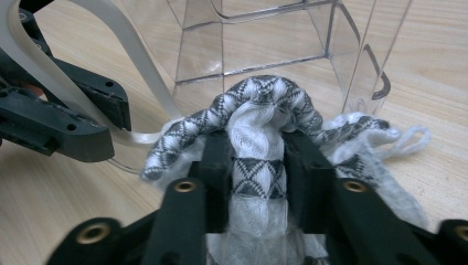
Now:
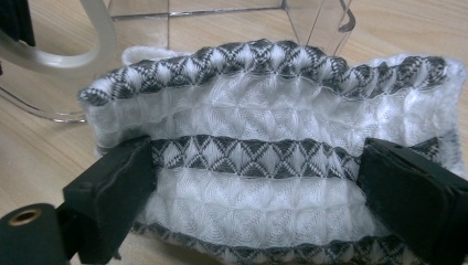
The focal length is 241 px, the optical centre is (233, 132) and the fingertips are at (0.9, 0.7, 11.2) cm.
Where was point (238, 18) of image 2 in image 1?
[283, 71]
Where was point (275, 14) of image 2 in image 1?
[318, 64]
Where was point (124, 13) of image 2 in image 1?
[187, 78]
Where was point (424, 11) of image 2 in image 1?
out of view
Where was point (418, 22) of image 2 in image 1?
out of view
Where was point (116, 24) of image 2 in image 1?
[181, 88]
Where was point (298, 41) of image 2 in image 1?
[341, 90]
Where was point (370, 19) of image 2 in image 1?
[421, 59]
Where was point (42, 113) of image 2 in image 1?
[134, 170]
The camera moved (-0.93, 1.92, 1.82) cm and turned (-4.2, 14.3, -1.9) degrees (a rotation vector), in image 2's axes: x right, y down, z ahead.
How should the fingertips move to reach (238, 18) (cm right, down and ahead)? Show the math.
Same point in image 1: (283, 71)
Lens distortion: small
Without the rotation = (283, 71) rotated by (4.2, -14.3, 1.9) degrees = (225, 54)
Shift in y = 54 − 18 = 36 px
Pixels from centre = 54 − 132 = -78 px
Depth = (focal length × move down − pixels from centre × move ahead) ÷ shift = (241 × 1.92 − (-78) × 1.82) ÷ 36 = (462.72 − (-141.96)) ÷ 36 = 604.68 ÷ 36 = 16.8 cm
Right of the camera = (x − centre x) × depth ÷ focal length = (238 − 233) × 16.8 ÷ 241 = 0.3 cm
Down from the camera = (y − centre y) × depth ÷ focal length = (18 − 132) × 16.8 ÷ 241 = -7.9 cm
Offset = (right, down, depth) − fingertips = (0.3, -7.9, 16.8) − (0.9, 0.7, 11.2) = (-0.6, -8.6, 5.6) cm
If I closed now, would that point be between the fingertips? no
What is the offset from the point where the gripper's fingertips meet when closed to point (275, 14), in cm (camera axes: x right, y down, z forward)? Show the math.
Same point in image 1: (318, 64)
Lens distortion: small
Without the rotation = (318, 64) rotated by (4.2, -14.3, 1.9) degrees = (258, 51)
Shift in y = 51 − 14 = 37 px
Pixels from centre = 51 − 132 = -81 px
Depth = (focal length × move down − pixels from centre × move ahead) ÷ shift = (241 × 1.92 − (-81) × 1.82) ÷ 37 = (462.72 − (-147.42)) ÷ 37 = 610.14 ÷ 37 = 16.5 cm
Right of the camera = (x − centre x) × depth ÷ focal length = (275 − 233) × 16.5 ÷ 241 = 2.9 cm
Down from the camera = (y − centre y) × depth ÷ focal length = (14 − 132) × 16.5 ÷ 241 = -8.1 cm
Offset = (right, down, depth) − fingertips = (2.9, -8.1, 16.5) − (0.9, 0.7, 11.2) = (2.0, -8.8, 5.3) cm
If I closed now, would that point be between the fingertips? no
